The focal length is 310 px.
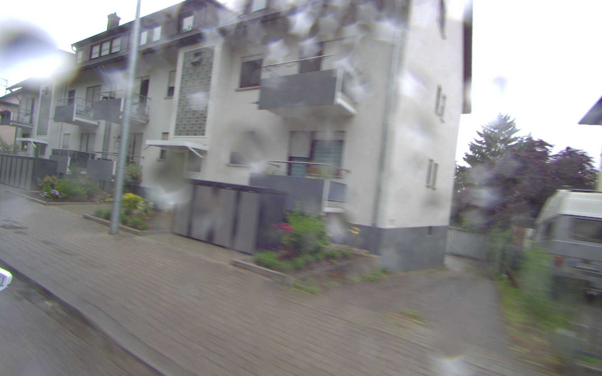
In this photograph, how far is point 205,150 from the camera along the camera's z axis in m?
11.6

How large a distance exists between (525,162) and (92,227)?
2208 centimetres

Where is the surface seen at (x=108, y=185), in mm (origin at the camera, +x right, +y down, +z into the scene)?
(-10651, -607, 17039)

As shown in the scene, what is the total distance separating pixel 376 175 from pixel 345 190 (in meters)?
0.99

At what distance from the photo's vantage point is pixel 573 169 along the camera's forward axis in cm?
1648

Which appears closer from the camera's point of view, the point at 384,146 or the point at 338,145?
the point at 384,146

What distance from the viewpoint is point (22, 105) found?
2597 centimetres

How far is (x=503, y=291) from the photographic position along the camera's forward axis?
10.1m

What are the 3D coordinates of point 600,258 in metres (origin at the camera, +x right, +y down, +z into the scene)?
(6.61, 1.32, 6.85)

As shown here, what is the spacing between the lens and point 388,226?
8.58m

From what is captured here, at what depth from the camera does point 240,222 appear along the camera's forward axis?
256 inches

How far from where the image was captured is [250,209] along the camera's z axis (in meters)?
6.39

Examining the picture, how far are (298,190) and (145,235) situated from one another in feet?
12.8

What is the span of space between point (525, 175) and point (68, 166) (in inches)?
963

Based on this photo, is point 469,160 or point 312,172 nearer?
point 312,172

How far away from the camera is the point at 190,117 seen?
1243 cm

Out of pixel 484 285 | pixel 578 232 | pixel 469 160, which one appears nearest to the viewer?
pixel 578 232

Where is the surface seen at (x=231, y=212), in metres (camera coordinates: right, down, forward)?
(-1.51, 0.34, 6.61)

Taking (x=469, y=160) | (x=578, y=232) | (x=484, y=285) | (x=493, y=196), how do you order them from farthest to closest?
(x=469, y=160) → (x=493, y=196) → (x=484, y=285) → (x=578, y=232)

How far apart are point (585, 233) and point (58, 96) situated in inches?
1090

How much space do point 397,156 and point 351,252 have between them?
9.54 feet

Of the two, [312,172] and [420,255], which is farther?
[420,255]

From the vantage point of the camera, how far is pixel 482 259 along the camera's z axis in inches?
1004
